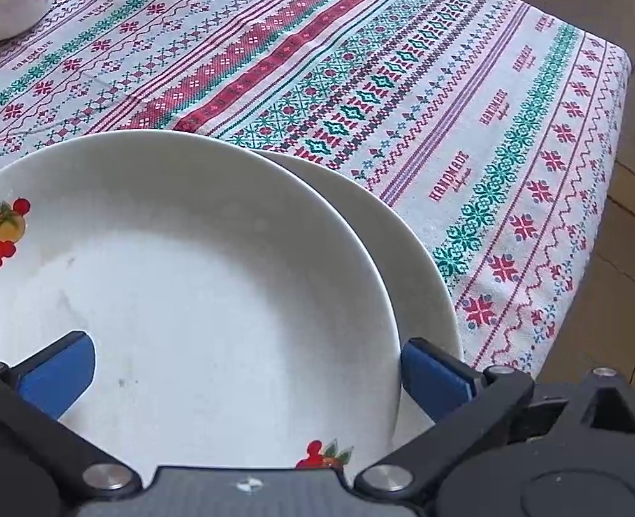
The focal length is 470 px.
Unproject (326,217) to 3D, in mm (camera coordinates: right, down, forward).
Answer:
(3, -12, 148)

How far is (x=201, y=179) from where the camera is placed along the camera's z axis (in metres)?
0.157

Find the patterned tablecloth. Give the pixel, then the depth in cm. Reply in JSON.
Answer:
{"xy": [329, 46], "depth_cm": 30.4}

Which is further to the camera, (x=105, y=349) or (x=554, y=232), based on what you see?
(x=554, y=232)

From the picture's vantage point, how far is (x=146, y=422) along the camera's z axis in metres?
0.138

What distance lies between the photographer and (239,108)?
27.1 cm

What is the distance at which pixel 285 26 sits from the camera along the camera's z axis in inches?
12.43

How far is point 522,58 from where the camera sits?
30.8 cm

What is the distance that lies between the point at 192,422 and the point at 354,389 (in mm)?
54

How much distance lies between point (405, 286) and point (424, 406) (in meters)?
0.053

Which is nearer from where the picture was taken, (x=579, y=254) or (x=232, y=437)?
(x=232, y=437)

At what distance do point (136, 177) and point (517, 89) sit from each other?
0.257 meters

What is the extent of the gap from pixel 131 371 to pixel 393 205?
0.490 feet

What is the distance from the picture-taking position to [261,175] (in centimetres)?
15.4

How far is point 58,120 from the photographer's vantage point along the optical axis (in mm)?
265

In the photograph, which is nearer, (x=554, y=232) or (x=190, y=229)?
(x=190, y=229)

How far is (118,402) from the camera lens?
0.139 metres

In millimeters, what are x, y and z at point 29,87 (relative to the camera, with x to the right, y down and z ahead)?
(-207, -124, 284)
